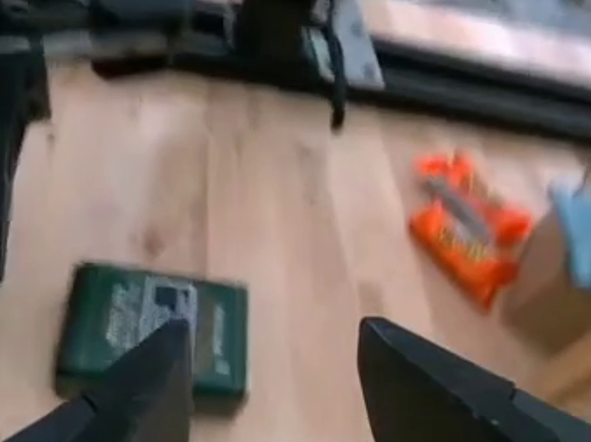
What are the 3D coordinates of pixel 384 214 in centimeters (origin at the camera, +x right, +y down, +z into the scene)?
(5.5, -0.3, 37.4)

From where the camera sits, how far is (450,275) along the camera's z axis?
14.01 inches

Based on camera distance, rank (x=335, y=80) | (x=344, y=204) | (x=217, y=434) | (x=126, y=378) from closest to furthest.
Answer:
(x=126, y=378)
(x=217, y=434)
(x=344, y=204)
(x=335, y=80)

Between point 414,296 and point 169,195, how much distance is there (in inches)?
6.02

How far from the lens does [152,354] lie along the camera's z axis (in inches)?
3.29

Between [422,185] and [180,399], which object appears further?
[422,185]

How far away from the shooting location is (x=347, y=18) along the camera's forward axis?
17.96 inches

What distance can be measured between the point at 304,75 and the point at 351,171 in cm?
8.2

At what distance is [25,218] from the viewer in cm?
28.0

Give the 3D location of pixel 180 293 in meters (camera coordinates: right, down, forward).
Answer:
(-0.052, 0.032, 0.249)

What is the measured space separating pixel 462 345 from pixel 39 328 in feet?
0.739

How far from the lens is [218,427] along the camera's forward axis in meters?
0.246

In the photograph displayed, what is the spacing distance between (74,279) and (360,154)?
0.228 m

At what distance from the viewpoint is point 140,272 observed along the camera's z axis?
0.818ft

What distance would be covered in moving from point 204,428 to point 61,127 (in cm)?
20.0

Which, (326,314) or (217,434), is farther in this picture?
(326,314)

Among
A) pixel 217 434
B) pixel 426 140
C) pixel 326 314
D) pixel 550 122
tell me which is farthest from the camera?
pixel 550 122

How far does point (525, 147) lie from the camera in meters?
0.478

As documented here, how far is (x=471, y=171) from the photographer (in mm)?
403

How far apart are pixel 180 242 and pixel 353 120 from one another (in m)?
0.181

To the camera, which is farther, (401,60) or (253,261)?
(401,60)

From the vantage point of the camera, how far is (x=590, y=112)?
0.514 metres

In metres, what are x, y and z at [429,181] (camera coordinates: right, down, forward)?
(0.089, -0.026, 0.401)
